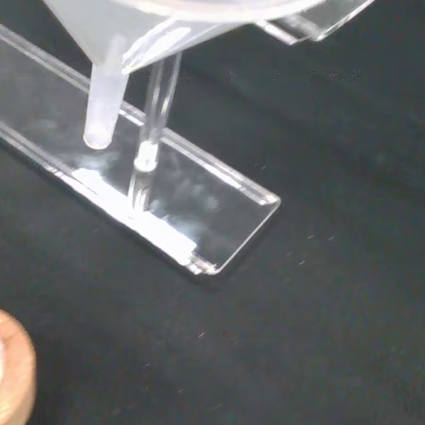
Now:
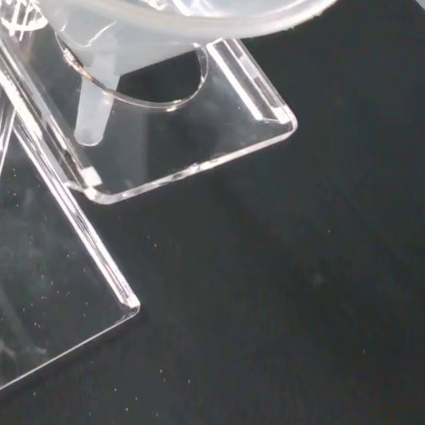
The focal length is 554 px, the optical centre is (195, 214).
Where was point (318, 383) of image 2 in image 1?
[415, 219]
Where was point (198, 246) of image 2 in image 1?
[292, 159]
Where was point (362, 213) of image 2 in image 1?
[389, 110]
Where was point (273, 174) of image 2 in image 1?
[316, 102]
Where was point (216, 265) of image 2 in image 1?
[310, 167]
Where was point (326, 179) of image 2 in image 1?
[353, 95]
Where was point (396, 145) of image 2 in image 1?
[389, 59]
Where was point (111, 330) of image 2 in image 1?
[267, 221]
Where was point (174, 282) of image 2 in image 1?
[289, 184]
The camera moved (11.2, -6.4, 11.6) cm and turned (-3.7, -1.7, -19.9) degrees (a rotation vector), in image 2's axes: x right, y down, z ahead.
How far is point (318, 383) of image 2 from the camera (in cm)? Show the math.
Match in image 1: (415, 219)
Lens distortion: small
With the camera's turn undone = (415, 219) rotated by (3.7, 1.7, 19.9) degrees = (424, 262)
Parallax in y = 262 - 383 = -121 px
Pixels from centre = 262 - 214 = 48 px
Depth = (focal length × move down - pixels from centre × move ahead) / parallax = (554 × (-6.4) - 48 × 11.6) / (-121) = (-3545.6 - 556.8) / (-121) = -4102.4 / (-121) = 33.9 cm
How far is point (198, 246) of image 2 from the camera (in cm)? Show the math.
Match in image 1: (292, 159)
Lens distortion: small
With the camera's turn undone = (292, 159) rotated by (3.7, 1.7, 19.9) degrees = (329, 163)
Parallax in x = 329 - 198 = 131 px
Pixels from centre = 329 - 195 = 134 px
Depth = (focal length × move right - pixels from centre × move ahead) / parallax = (554 × 11.2 - 134 × 11.6) / 131 = (6204.8 - 1554.4) / 131 = 4650.4 / 131 = 35.5 cm
